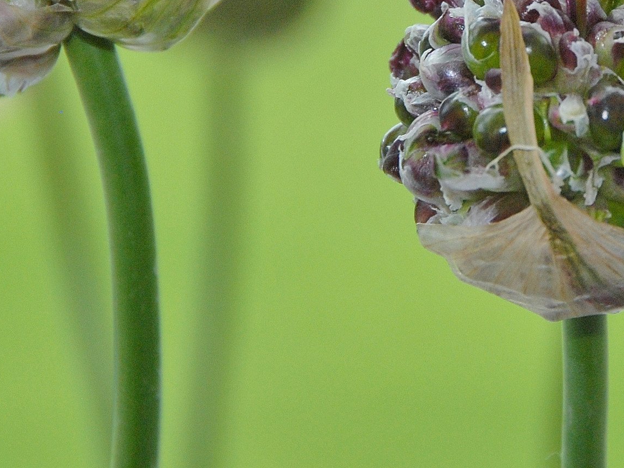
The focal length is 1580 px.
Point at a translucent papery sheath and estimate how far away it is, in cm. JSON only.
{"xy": [549, 228], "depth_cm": 12.4}
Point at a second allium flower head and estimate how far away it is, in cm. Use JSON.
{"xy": [564, 90], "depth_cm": 12.8}
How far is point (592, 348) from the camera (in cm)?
13.6
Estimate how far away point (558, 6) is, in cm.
13.1
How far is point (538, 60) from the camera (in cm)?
12.5
